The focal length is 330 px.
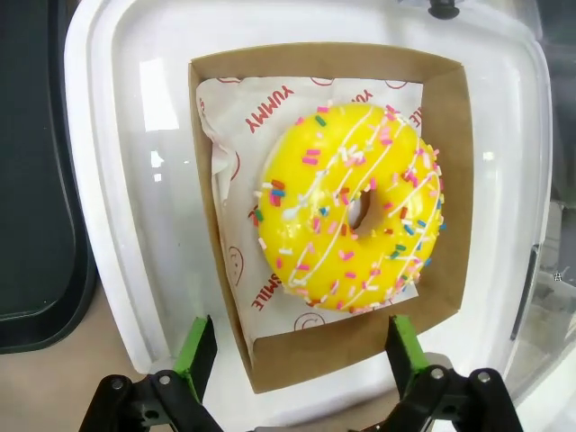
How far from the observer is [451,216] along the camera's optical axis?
0.522ft

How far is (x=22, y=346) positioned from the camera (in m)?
0.114

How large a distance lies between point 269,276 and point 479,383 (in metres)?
0.101

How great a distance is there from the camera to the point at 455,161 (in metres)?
0.149

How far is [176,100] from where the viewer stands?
0.394ft

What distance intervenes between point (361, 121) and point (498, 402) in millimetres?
108

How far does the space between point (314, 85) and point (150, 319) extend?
12.3 cm

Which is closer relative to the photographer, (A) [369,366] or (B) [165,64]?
(B) [165,64]

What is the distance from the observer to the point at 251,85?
123 mm

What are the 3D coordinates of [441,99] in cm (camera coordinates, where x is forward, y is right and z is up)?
(14.5, 7.8, 6.3)

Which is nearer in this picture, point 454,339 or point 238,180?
point 238,180

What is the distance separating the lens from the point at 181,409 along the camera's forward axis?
3.09 inches

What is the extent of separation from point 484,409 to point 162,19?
178mm

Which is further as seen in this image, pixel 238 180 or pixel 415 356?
pixel 238 180

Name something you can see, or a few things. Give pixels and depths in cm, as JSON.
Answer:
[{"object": "black tray", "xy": [36, 179], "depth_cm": 11.1}, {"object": "brown cardboard holder", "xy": [442, 117], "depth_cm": 14.8}]

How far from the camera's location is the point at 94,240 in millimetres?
107

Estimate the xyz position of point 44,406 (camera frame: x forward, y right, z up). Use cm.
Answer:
(13.2, -14.7, -11.1)

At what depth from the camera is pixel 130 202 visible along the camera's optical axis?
0.113m
